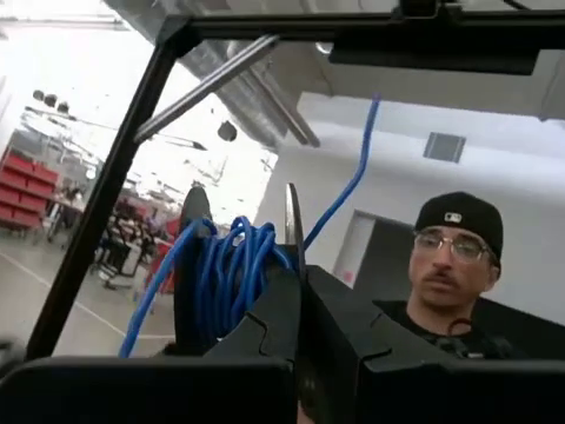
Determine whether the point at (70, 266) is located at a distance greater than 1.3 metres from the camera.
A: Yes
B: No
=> B: No
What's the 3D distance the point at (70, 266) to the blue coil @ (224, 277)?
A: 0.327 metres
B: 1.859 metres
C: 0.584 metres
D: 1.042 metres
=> C: 0.584 metres
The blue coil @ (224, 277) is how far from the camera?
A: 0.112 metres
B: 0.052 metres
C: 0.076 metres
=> A: 0.112 metres
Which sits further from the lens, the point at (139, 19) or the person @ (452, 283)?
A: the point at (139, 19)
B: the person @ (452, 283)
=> A: the point at (139, 19)
